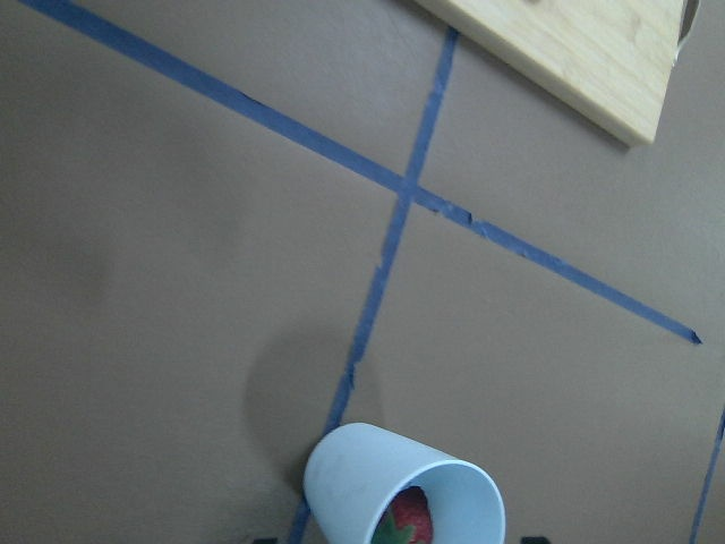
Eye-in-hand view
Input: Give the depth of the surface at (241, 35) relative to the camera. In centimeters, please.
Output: approx. 25.2 centimeters
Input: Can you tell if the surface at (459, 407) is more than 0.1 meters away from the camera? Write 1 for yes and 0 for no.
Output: 1
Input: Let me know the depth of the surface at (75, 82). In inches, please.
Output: approx. 8.7 inches
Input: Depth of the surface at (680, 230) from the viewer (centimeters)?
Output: approx. 42.7 centimeters
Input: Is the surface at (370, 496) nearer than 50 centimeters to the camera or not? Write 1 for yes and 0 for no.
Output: 1
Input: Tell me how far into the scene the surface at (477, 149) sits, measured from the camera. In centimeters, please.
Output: approx. 32.3 centimeters
